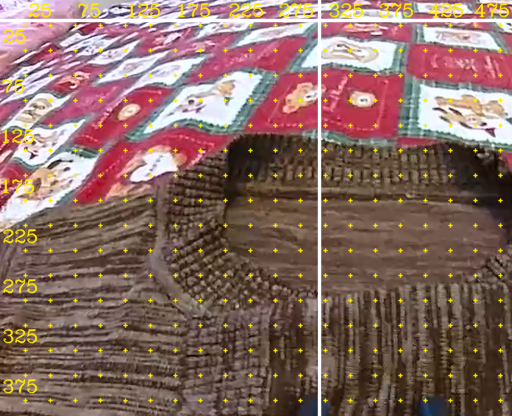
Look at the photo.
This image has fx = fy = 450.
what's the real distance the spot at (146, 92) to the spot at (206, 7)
0.491 m

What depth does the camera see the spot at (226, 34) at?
0.535 m

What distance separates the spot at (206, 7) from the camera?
0.798 m

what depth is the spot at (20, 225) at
0.234 m

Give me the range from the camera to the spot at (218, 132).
0.285 m

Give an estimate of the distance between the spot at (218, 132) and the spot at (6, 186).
0.191 m

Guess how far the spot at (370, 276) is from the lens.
0.155 m

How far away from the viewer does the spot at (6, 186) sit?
0.330 m

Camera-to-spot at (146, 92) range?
0.395 m

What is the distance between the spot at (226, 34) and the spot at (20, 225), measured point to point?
0.385 m

